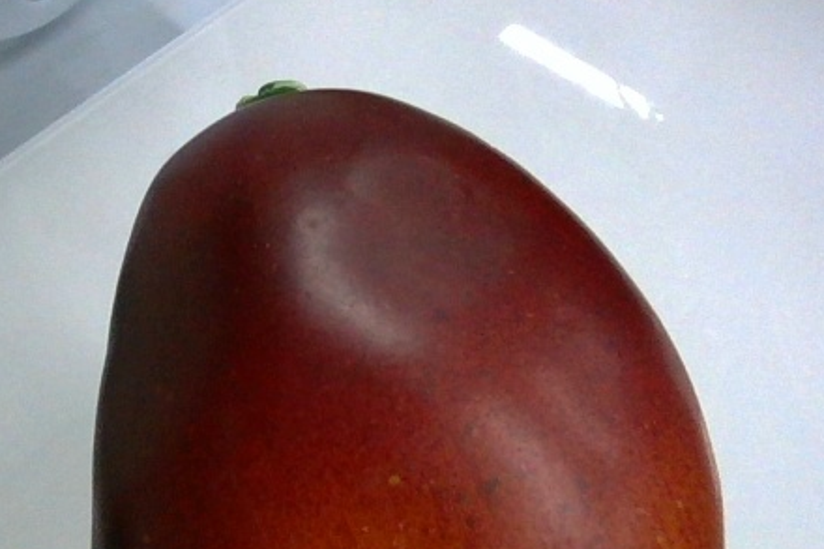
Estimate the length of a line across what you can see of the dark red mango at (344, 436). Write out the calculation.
True size ≈ 5.8 cm
Endpoints: (98, 436), (705, 436)
Size in pixels = 705 − 98 = 607 px
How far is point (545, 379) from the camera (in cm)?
6.5
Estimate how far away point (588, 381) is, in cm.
6.6
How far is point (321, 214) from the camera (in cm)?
7.1
